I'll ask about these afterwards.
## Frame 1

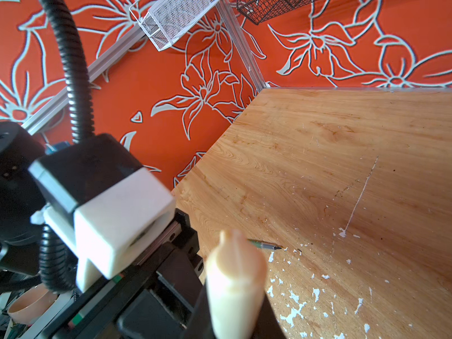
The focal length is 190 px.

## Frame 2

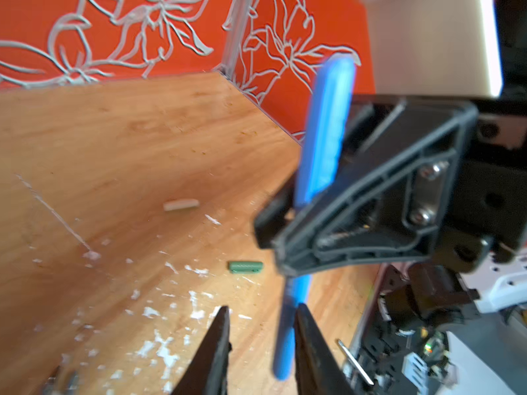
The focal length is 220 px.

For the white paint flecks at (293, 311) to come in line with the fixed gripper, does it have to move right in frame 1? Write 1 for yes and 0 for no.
0
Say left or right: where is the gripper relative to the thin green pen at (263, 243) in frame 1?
Left
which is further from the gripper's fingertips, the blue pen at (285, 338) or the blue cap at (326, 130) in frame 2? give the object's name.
The blue cap
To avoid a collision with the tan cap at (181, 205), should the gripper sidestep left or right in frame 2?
Right
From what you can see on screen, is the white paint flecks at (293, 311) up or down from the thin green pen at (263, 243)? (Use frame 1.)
Down
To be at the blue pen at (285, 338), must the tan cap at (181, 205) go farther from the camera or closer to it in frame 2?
Closer
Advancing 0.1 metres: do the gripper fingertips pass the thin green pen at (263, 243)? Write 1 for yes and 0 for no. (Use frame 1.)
0
